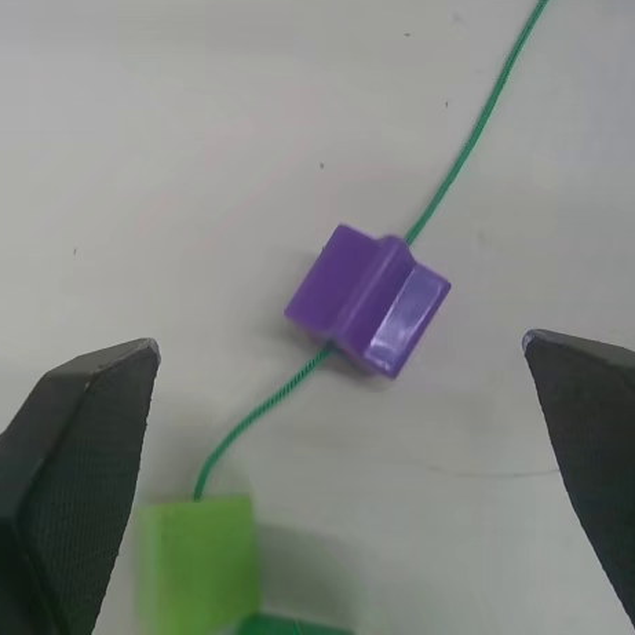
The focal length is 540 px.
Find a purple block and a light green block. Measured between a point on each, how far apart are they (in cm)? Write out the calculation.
Purple block: at (365, 298), depth ≈ 13.2 cm
Light green block: at (197, 546), depth ≈ 12.5 cm
Offset in the image plane ≈ 7.0 cm
Depth offset = 13.2 - 12.5 = 0.7 cm
Straight-line distance = √(offset in the image plane² + depth offset²) = √(7.0² + 0.7²) = 7.0 cm
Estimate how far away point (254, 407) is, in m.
0.15
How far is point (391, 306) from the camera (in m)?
0.14
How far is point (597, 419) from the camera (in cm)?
7.9
